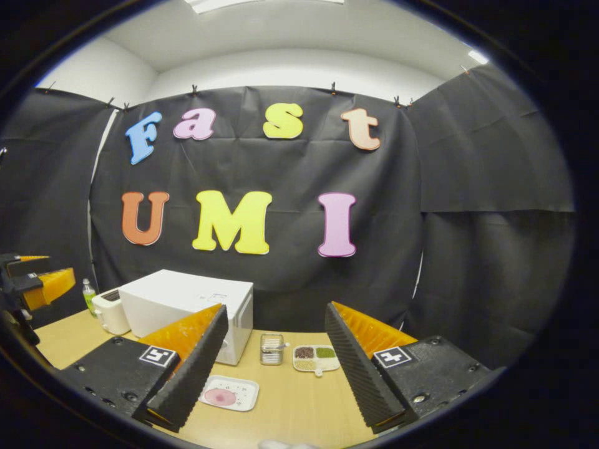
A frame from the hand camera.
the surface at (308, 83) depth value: 0.774 m
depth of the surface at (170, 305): 0.418 m
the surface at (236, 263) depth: 0.792 m
